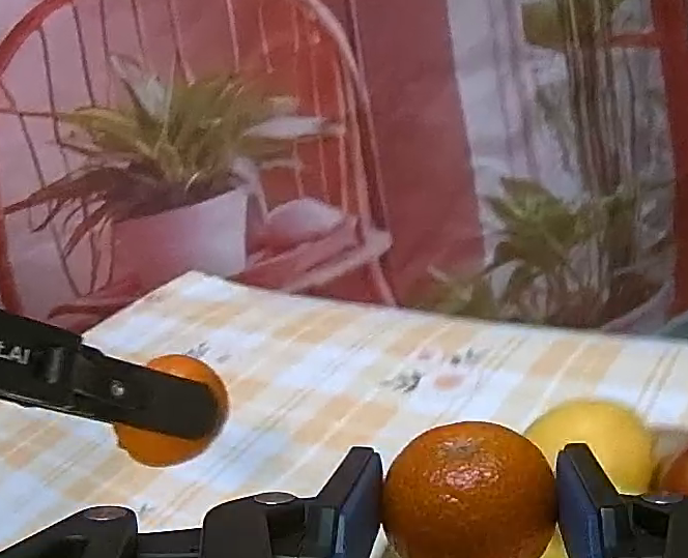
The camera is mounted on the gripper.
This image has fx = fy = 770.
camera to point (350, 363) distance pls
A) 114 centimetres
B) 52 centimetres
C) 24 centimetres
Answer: B
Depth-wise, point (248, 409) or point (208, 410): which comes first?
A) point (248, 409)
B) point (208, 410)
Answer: B
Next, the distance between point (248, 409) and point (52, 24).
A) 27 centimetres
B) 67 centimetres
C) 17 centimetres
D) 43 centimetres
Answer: D
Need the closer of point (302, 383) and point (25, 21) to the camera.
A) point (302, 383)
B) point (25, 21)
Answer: A
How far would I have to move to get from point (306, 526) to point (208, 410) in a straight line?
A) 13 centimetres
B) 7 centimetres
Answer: A
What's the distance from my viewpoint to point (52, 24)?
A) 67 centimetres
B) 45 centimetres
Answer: A
